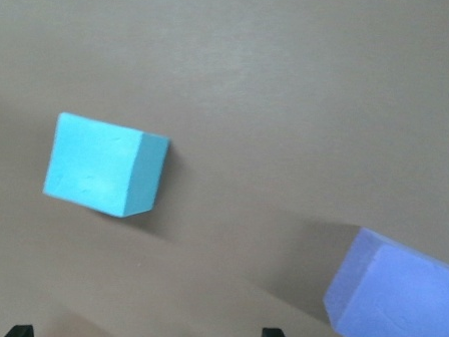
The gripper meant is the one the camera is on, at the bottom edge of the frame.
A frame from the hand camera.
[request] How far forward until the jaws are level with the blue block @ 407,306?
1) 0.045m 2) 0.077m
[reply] 1
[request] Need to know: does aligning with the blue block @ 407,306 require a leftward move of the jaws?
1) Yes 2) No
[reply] 2
